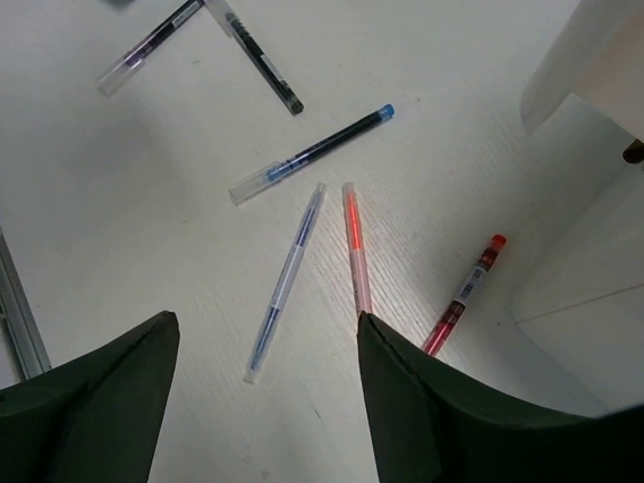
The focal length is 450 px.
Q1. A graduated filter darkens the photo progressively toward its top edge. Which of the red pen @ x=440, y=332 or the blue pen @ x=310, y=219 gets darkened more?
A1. the blue pen

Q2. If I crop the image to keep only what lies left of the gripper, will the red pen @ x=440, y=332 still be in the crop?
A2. no

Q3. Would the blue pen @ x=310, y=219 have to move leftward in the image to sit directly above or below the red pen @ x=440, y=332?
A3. no

